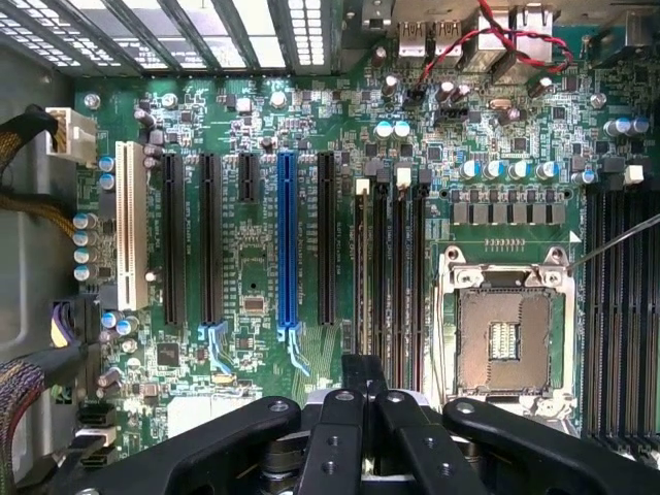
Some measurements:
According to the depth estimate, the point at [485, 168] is 21.2 cm from the camera.
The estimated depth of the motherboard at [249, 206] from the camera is 21.9 cm.
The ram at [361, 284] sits 21.7 cm from the camera.
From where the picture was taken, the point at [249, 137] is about 21.8 cm away.
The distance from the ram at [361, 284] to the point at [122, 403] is 14.8 cm.
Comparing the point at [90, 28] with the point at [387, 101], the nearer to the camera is the point at [90, 28].
